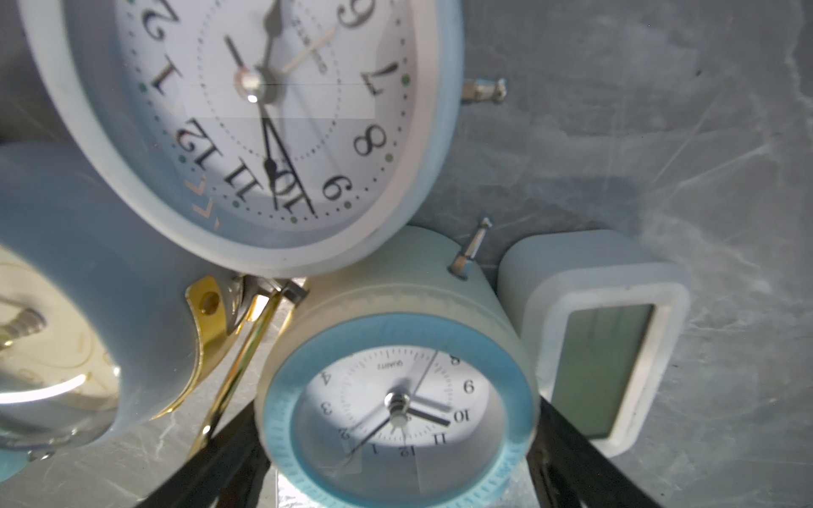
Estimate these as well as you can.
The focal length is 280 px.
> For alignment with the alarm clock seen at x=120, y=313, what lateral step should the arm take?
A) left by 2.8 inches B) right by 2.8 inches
A
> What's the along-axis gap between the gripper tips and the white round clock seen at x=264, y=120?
0.3 inches
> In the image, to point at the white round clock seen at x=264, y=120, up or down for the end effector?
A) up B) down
A
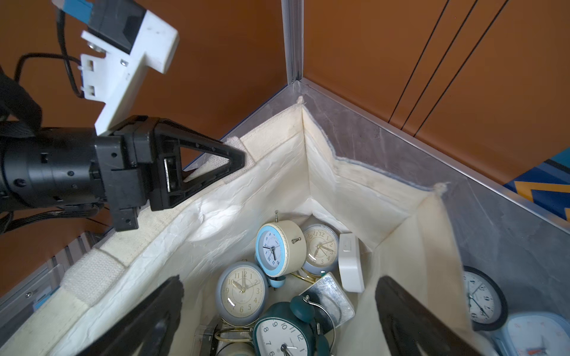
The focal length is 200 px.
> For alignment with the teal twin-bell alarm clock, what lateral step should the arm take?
Right by 0.4 inches
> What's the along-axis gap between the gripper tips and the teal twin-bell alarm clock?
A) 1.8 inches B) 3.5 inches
B
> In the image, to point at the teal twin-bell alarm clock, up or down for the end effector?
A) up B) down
B
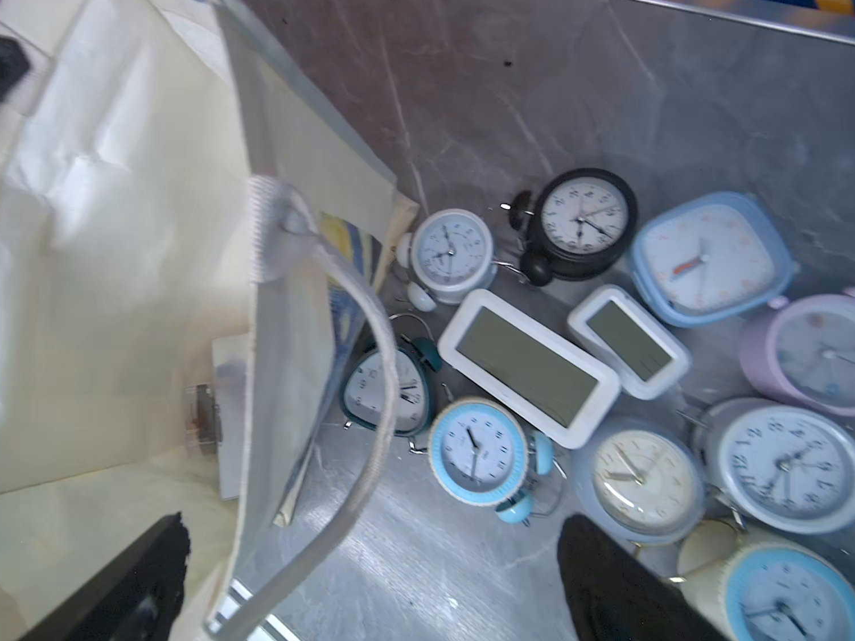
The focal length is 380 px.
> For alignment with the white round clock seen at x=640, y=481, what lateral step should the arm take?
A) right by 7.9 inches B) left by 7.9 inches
A
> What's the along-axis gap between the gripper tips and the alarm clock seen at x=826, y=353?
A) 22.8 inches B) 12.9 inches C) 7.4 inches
C
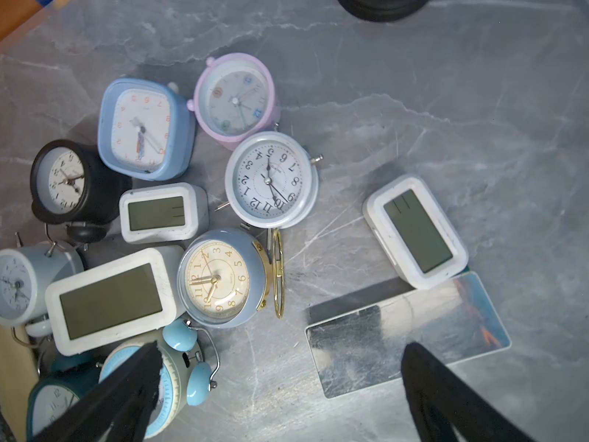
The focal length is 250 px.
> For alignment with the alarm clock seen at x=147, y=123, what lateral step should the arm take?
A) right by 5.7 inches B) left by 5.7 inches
B
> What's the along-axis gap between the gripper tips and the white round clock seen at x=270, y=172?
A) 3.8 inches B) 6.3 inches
B
